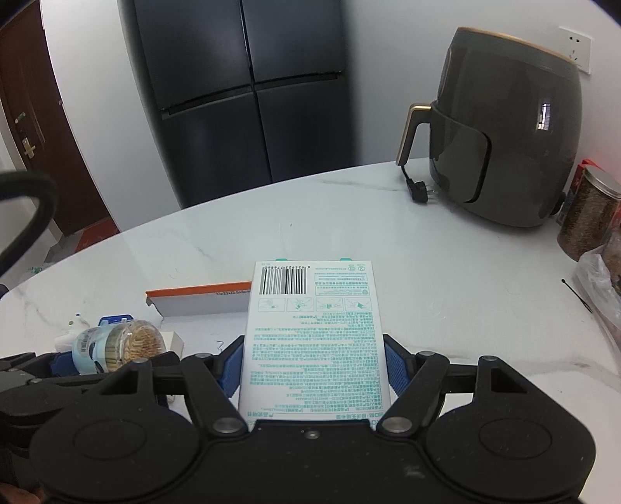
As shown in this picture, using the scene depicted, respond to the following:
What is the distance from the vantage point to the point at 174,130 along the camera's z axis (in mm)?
1012

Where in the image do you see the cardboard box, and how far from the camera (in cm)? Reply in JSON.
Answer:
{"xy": [202, 298], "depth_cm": 31.6}

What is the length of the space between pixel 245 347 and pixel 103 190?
1341 mm

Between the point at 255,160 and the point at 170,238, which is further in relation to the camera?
the point at 255,160

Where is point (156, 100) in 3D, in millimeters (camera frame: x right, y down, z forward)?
(-629, -700, 897)

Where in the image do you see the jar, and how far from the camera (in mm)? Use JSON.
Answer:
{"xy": [115, 344], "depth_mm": 146}

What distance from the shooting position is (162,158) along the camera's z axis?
3.522 feet

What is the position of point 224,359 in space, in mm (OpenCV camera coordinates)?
(-33, 33, 104)

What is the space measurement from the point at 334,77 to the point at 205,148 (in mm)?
649

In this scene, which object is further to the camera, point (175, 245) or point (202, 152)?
point (202, 152)

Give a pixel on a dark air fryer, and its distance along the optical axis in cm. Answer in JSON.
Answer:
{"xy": [505, 143], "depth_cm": 29.7}

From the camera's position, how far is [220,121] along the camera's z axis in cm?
105.5

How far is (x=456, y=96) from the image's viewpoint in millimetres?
330

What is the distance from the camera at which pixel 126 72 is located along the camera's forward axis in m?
0.74

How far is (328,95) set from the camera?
110.9 centimetres

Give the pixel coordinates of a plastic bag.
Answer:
(601, 282)

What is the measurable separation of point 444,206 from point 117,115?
3.934ft

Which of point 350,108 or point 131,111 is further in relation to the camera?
point 350,108

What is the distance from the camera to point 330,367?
0.12 metres

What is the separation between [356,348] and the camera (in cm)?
12.3

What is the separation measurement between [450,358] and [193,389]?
0.27 m
